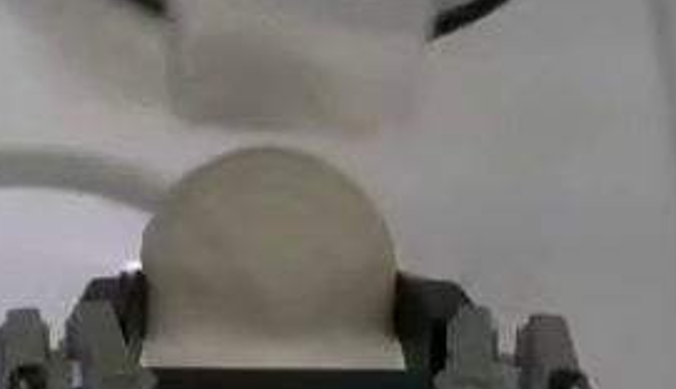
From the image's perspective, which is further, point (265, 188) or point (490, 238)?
point (490, 238)

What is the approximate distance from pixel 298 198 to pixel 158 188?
0.678 ft

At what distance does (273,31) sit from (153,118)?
0.650 feet

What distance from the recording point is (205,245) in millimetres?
233

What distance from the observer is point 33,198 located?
1.255 feet

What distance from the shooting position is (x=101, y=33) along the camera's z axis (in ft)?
1.412

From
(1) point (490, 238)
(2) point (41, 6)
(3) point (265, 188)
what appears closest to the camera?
(3) point (265, 188)

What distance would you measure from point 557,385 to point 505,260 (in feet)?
1.060

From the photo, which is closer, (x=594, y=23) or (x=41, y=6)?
(x=41, y=6)

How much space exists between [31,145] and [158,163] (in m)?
0.067

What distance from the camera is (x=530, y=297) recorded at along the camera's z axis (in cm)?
48.3

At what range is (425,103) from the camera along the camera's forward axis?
0.483 metres

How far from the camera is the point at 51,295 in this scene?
391 millimetres

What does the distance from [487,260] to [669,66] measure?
0.179m

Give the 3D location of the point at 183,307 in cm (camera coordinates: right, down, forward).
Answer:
(-4.4, 3.2, 23.2)

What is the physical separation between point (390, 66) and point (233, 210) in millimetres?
71

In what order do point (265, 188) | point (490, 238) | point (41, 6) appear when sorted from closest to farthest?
point (265, 188) < point (41, 6) < point (490, 238)

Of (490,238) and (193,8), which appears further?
(490,238)

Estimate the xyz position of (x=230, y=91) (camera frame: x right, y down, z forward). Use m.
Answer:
(-0.034, -0.033, 0.253)

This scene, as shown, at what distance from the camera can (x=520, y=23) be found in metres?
0.512

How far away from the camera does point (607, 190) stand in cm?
51.0

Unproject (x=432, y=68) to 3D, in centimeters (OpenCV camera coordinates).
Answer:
(5.4, -7.5, 48.9)

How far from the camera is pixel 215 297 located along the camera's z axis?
0.766ft
